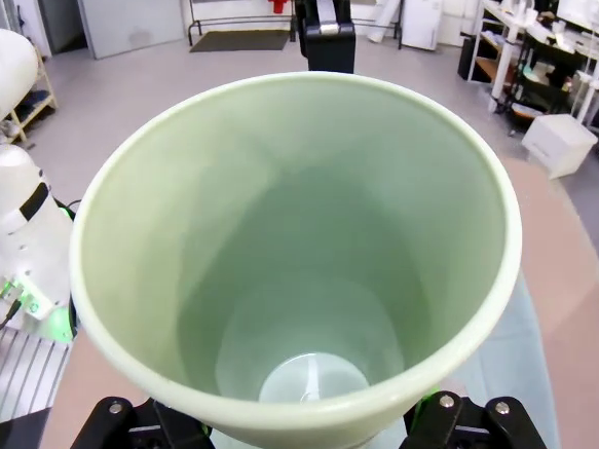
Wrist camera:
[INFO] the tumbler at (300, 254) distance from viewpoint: 14.3 centimeters
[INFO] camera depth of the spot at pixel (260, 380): 16.3 centimeters
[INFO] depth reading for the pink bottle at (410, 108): not in this picture
